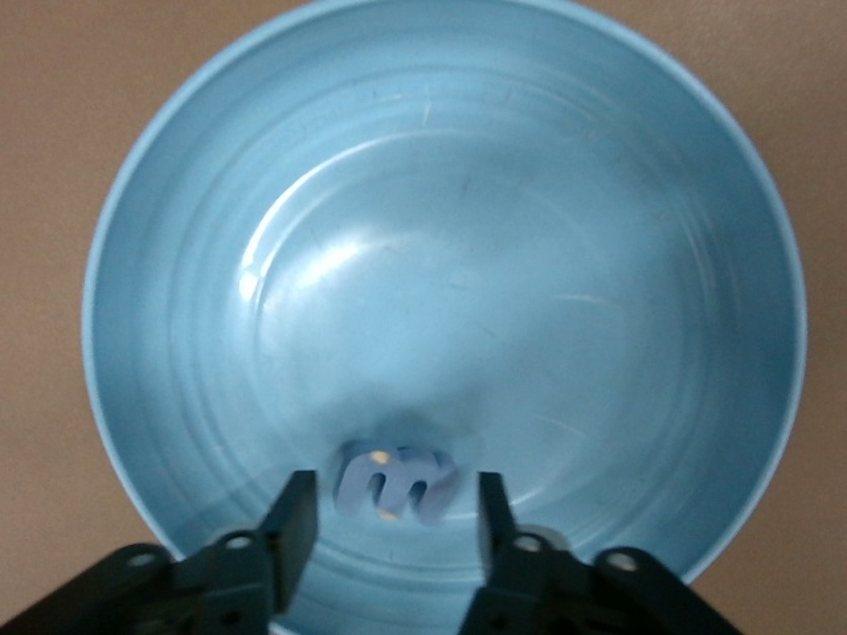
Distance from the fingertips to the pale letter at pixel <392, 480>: 1 cm.
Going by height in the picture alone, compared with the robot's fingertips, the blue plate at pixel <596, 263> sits higher.
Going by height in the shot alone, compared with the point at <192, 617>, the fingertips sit higher.
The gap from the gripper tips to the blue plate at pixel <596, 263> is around 10 cm.
